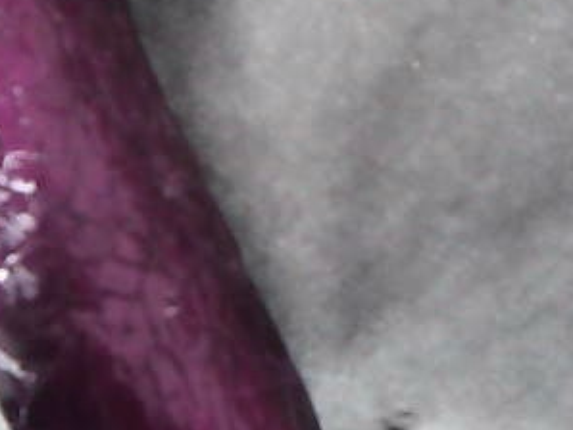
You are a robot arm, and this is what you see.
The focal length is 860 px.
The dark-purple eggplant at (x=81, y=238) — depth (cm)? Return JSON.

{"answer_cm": 11.6}

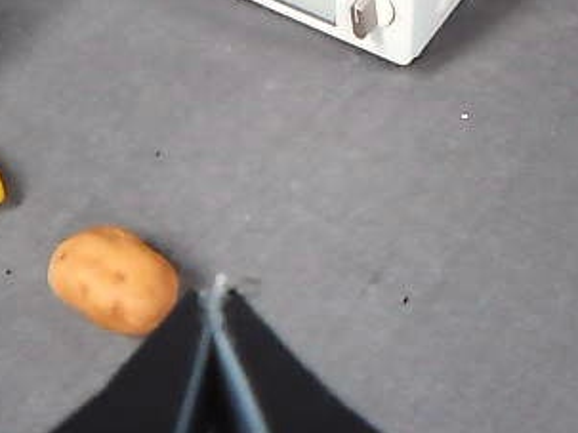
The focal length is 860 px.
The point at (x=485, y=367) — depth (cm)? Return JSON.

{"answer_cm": 55.6}

